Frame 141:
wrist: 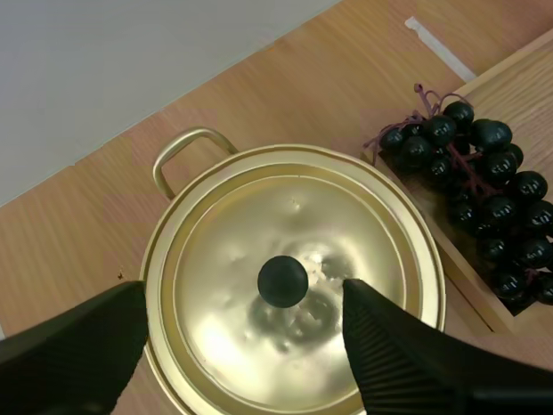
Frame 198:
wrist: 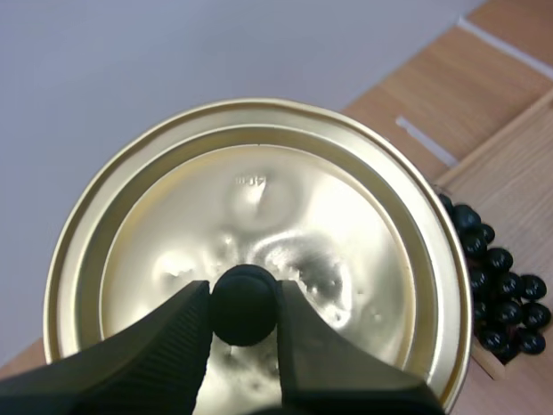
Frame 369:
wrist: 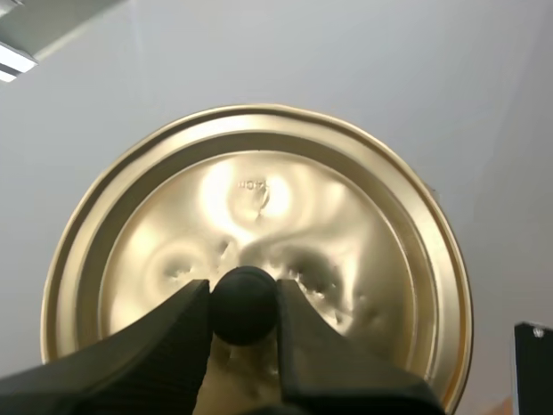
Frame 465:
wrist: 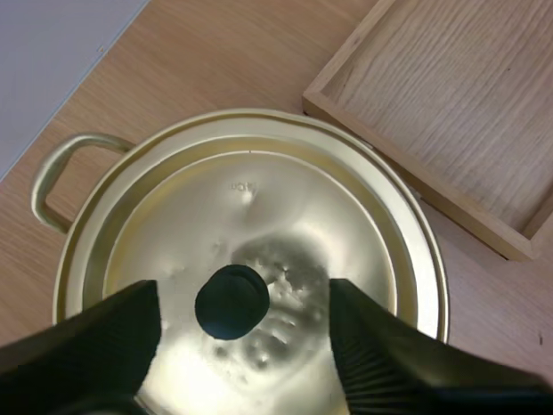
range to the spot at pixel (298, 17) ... 0.242 metres
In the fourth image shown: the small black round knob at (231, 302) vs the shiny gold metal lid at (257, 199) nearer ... the small black round knob
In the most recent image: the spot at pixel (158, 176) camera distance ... 0.161 metres
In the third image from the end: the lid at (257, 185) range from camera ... 0.157 metres
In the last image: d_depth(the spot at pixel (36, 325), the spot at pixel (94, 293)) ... 0.079 metres
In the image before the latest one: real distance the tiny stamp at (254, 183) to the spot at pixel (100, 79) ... 0.479 metres
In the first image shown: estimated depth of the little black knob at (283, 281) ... 0.165 metres
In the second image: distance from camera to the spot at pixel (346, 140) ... 0.149 metres
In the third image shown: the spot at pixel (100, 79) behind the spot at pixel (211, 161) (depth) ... 0.357 metres
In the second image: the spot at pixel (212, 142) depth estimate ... 0.159 metres
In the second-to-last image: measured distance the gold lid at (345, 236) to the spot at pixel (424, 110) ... 0.367 metres
